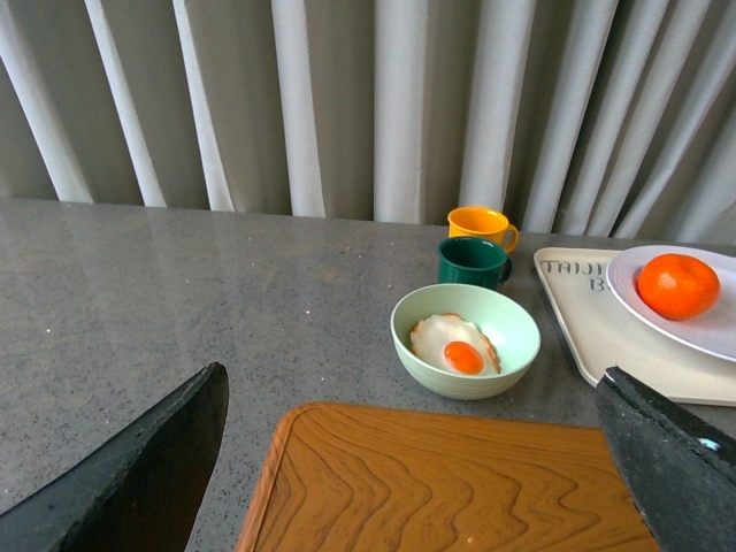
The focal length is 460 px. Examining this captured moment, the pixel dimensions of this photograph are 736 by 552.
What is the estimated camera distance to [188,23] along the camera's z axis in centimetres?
54.6

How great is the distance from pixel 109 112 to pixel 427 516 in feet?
2.341

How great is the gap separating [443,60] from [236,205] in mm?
367

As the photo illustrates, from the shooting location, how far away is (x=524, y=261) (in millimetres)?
606

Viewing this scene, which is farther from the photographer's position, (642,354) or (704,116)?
(704,116)

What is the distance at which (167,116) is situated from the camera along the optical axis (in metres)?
0.674

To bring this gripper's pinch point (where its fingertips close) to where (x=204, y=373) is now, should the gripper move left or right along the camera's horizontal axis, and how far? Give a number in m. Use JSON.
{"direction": "left", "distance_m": 0.042}

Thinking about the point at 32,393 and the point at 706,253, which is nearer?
the point at 32,393

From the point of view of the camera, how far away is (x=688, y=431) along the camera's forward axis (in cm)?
7.5

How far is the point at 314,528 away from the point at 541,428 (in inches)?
7.43

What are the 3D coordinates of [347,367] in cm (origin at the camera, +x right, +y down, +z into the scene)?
(-1.8, 7.9, 43.1)

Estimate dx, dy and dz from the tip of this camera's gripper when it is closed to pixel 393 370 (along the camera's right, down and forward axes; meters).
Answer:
(0.016, 0.060, 0.324)

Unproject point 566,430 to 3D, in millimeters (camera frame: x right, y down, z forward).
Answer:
(156, 116, 358)

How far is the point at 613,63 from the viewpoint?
0.538 metres

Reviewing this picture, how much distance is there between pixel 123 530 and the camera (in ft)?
0.213

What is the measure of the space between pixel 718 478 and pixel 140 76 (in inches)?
28.82

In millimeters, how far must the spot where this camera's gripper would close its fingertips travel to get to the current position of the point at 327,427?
276

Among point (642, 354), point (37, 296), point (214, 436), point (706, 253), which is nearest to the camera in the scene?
point (214, 436)

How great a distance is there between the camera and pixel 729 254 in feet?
2.093

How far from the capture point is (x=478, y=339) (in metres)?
0.439

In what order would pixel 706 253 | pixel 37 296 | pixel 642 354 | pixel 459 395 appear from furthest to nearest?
pixel 706 253
pixel 37 296
pixel 642 354
pixel 459 395

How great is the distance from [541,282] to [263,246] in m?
0.368

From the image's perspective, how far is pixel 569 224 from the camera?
0.674 metres

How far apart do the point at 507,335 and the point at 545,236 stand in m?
0.304

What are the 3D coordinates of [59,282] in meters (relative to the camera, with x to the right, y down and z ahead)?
(-0.377, -0.001, 0.557)

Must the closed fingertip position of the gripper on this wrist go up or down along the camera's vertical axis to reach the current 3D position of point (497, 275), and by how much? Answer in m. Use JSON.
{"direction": "up", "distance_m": 0.029}
